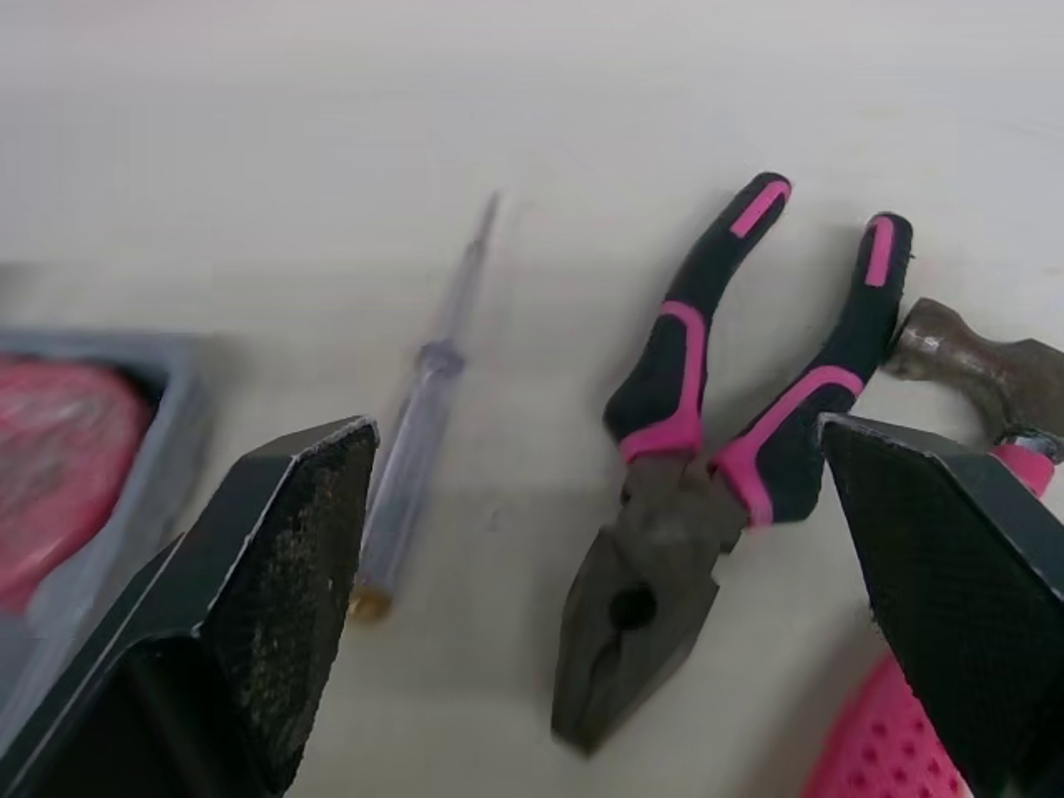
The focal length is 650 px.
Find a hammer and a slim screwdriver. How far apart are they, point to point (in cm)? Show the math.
Hammer: at (983, 381), depth ≈ 15.4 cm
Slim screwdriver: at (419, 434), depth ≈ 16.6 cm
Gap across the image ≈ 13.8 cm
Depth gap = 16.6 - 15.4 = 1.2 cm
Distance = sqrt(gap across the image^2 + depth gap^2) = sqrt(13.8^2 + 1.2^2) = 13.9 cm
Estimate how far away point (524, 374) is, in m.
0.18
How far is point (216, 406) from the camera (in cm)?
17.7
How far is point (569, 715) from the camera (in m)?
0.12
